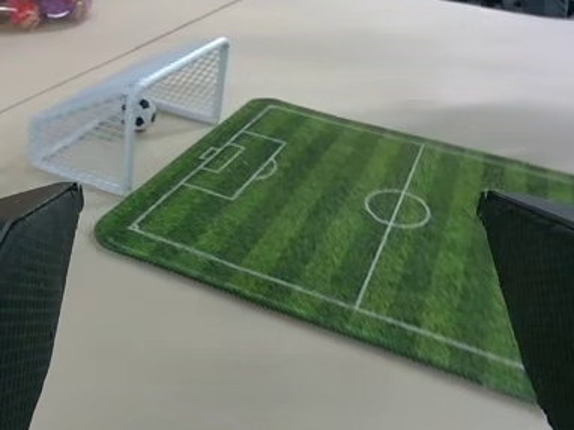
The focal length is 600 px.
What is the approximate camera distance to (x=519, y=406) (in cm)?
20.5

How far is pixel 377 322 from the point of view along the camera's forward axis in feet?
0.748

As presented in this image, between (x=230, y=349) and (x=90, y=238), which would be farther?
(x=90, y=238)

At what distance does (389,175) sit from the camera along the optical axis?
1.086 ft

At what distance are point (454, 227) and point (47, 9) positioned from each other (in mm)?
391

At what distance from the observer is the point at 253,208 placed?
0.934 ft

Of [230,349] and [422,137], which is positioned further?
[422,137]

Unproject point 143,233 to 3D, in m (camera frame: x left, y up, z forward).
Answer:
(0.063, -0.008, 0.256)

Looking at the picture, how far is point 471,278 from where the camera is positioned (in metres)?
0.259

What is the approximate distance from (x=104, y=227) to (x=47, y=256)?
0.583 ft

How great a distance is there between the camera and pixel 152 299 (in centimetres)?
22.6

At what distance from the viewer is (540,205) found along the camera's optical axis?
0.093 meters

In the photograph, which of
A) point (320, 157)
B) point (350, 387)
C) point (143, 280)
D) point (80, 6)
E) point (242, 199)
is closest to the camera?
point (350, 387)

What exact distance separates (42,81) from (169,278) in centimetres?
23.1

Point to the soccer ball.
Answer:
(141, 112)

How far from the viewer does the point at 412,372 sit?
21.2 cm

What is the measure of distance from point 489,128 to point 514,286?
1.093 feet

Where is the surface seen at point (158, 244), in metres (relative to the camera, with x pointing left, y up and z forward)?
(0.055, -0.012, 0.252)
